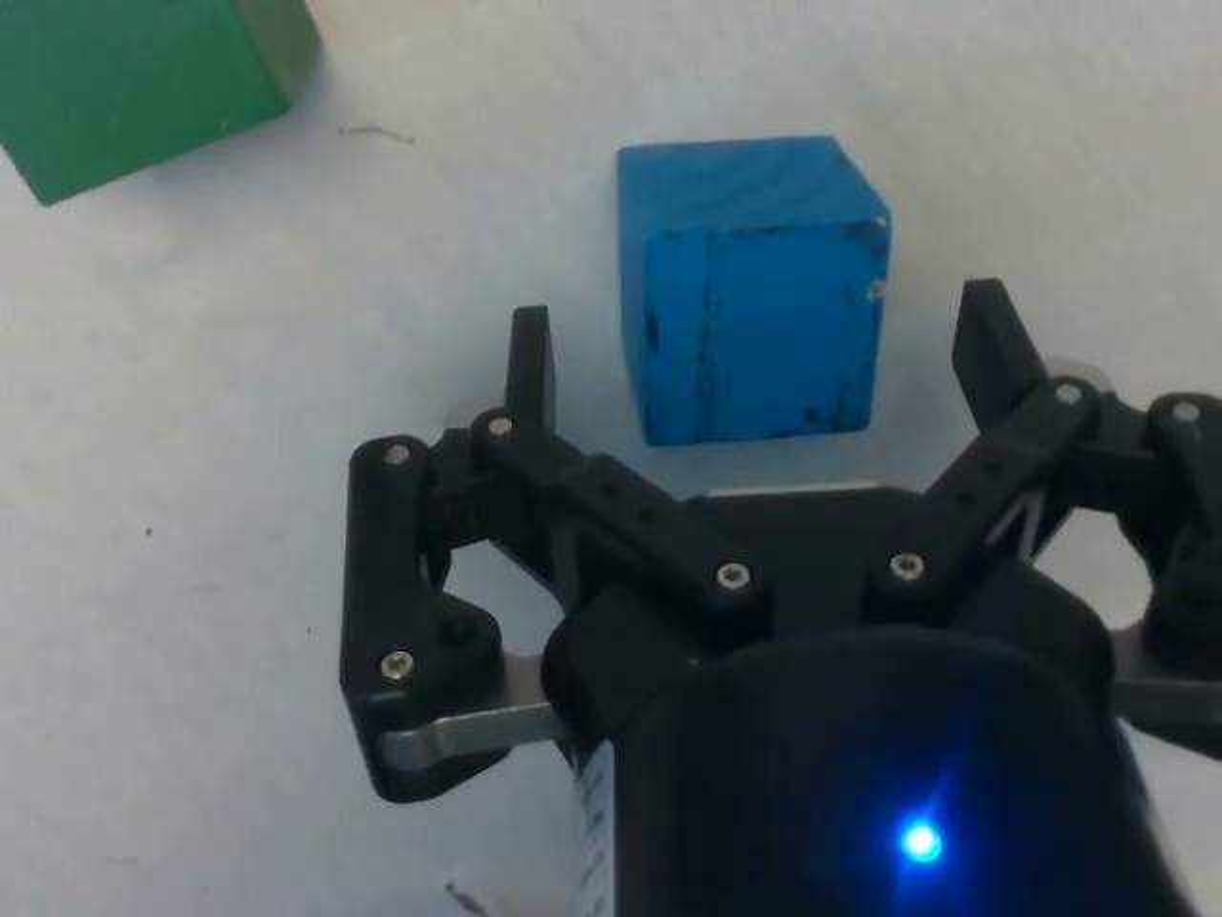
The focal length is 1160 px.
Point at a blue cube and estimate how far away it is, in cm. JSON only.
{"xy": [753, 239], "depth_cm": 22.1}
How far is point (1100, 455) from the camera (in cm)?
17.6
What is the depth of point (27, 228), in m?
0.258
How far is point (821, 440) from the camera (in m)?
0.309
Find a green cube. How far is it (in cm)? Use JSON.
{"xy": [117, 86], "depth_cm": 19.7}
